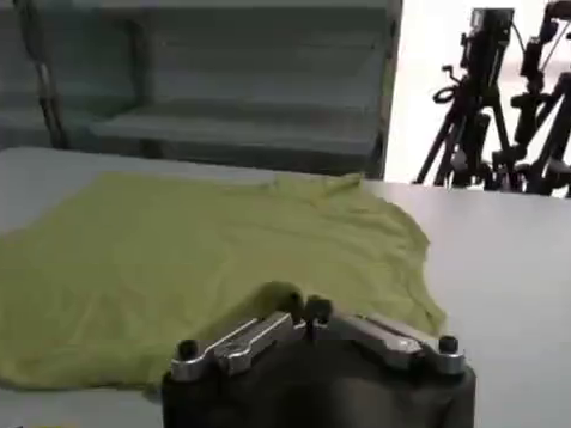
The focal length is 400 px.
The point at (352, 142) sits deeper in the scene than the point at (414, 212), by 52.9cm.
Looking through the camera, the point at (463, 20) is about 127.3cm away.
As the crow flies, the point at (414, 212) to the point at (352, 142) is 56.2cm.
